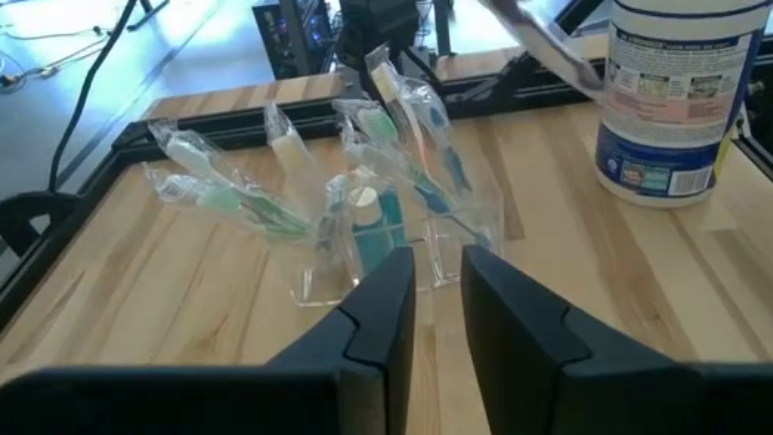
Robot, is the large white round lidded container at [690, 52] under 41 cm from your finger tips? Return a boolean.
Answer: True
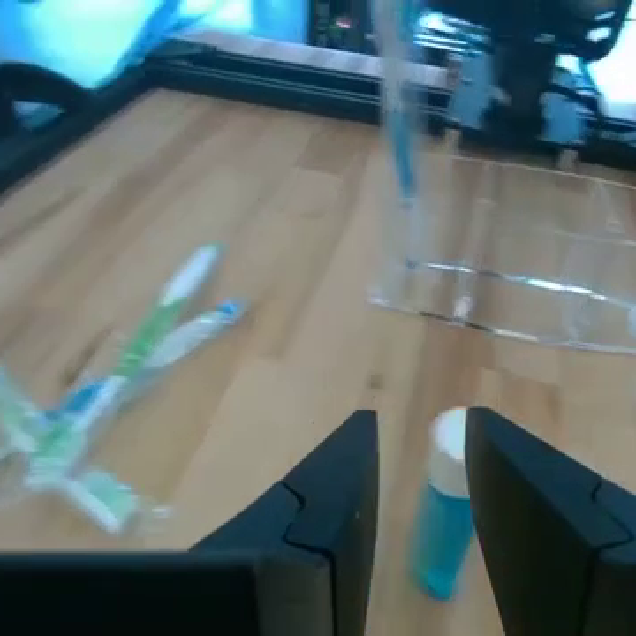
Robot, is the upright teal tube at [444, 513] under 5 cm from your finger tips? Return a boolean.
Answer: False
